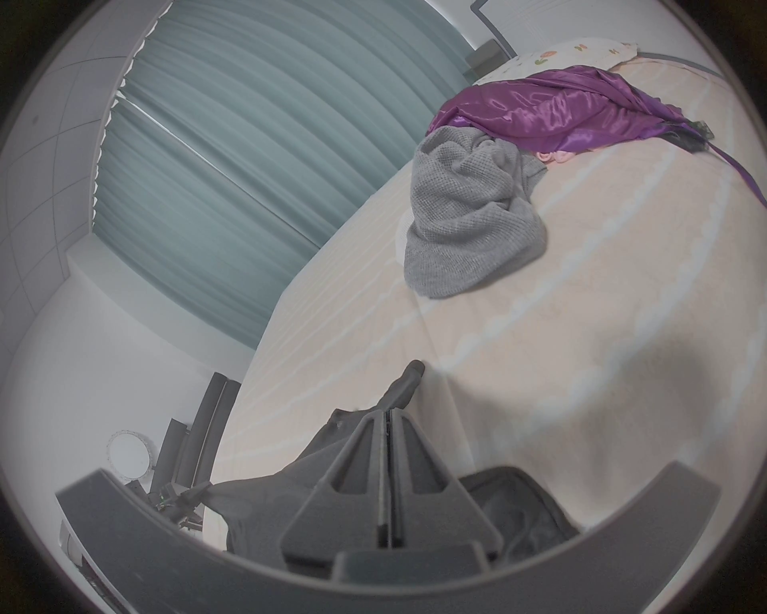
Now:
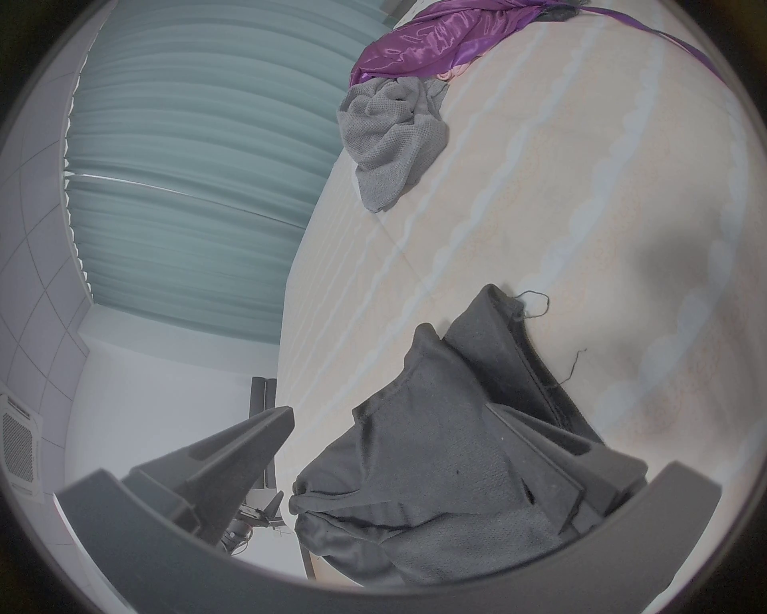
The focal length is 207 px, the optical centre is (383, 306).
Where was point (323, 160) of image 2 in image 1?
[360, 188]
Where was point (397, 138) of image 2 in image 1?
[491, 224]
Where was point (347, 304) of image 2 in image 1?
[346, 391]
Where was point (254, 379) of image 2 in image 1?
[216, 375]
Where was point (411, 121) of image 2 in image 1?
[508, 204]
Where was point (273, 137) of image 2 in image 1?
[321, 148]
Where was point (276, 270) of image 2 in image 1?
[276, 277]
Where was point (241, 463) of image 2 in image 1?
on the gripper
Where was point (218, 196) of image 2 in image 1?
[247, 183]
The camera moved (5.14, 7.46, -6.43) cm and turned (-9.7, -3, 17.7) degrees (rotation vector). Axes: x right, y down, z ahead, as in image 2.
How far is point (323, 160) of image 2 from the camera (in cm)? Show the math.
Match in image 1: (360, 188)
Lens distortion: too large to triangulate
Depth ≈ 119.0 cm
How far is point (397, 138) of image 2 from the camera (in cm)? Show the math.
Match in image 1: (491, 224)
Lens distortion: too large to triangulate
Depth ≈ 19.6 cm
